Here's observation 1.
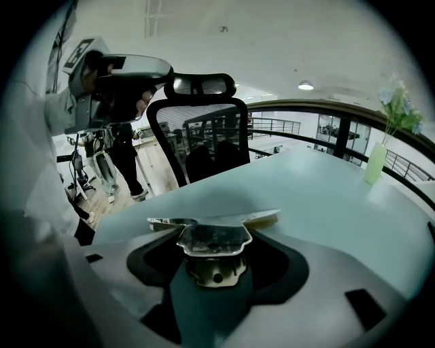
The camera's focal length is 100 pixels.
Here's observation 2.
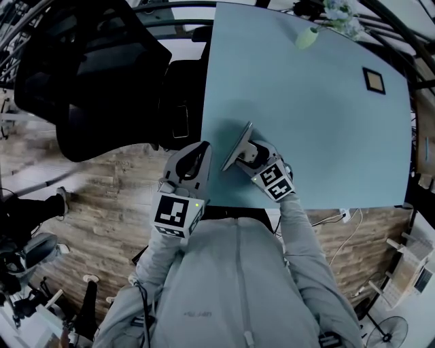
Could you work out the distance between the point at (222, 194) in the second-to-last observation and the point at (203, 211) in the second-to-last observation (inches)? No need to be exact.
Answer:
2 inches.
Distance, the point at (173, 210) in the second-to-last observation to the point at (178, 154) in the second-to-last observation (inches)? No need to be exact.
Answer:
14 inches.
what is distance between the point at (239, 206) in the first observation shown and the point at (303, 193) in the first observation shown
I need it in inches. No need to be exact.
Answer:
5 inches.
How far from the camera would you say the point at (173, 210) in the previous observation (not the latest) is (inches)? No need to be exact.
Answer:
6 inches.
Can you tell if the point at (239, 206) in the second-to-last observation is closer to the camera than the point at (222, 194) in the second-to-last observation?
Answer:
Yes.
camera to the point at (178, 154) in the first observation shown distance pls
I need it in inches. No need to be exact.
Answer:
17 inches.
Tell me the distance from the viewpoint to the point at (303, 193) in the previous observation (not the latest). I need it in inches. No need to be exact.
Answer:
6 inches.
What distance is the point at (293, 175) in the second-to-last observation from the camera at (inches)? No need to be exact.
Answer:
8 inches.
